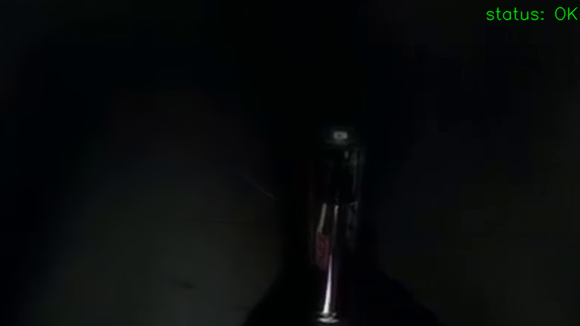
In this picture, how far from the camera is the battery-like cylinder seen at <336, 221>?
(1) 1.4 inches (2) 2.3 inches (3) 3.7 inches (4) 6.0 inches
(3) 3.7 inches
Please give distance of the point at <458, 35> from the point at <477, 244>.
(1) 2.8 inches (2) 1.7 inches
(2) 1.7 inches
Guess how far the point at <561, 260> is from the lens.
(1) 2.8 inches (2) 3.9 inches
(2) 3.9 inches
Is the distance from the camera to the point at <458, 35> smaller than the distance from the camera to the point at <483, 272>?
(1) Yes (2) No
(1) Yes
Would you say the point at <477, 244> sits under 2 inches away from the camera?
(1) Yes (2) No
(2) No
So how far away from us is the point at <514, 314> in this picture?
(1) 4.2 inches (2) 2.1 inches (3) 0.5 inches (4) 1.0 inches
(1) 4.2 inches
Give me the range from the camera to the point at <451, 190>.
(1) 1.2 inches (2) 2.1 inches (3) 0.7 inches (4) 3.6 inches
(4) 3.6 inches
